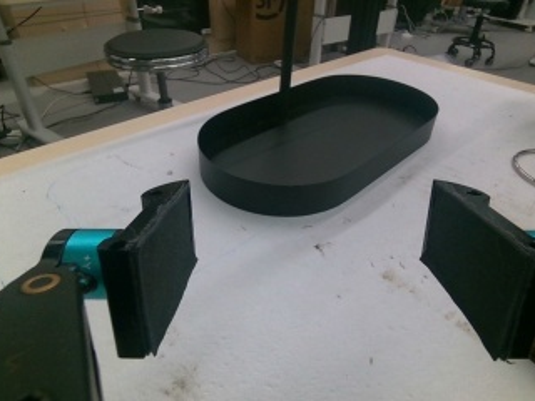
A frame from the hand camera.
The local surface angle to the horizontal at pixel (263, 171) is 1 degree.
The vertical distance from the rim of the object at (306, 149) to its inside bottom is 3 cm.
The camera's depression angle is 37 degrees.
